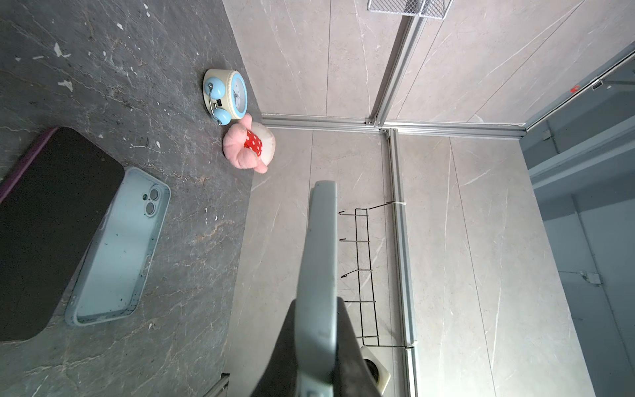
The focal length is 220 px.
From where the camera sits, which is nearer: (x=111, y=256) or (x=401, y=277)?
(x=111, y=256)

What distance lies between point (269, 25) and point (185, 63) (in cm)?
26.6

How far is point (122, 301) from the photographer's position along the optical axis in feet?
0.832

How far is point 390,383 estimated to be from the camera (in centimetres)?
56.9

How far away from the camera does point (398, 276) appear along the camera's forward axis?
0.642 meters

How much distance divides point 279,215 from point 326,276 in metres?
0.666

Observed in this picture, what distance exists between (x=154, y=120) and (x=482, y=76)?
777 millimetres

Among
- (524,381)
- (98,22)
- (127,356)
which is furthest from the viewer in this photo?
(524,381)

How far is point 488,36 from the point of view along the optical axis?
0.517 metres

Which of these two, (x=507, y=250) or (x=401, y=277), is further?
(x=507, y=250)

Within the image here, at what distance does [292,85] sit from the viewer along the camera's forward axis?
68.4cm

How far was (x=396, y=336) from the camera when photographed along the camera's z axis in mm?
602

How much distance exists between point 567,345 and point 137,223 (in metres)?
1.008

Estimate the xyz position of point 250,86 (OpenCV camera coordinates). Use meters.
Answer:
(-0.193, -0.276, 0.646)

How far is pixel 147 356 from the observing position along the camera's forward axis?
29.5 centimetres

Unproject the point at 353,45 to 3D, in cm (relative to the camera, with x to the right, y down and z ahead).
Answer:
(9.1, -33.6, 56.1)

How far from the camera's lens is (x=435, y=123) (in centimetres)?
80.4

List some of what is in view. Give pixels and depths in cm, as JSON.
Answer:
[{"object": "phone case", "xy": [319, 241], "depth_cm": 7.7}, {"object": "empty light blue case", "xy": [116, 247], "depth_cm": 24.4}]
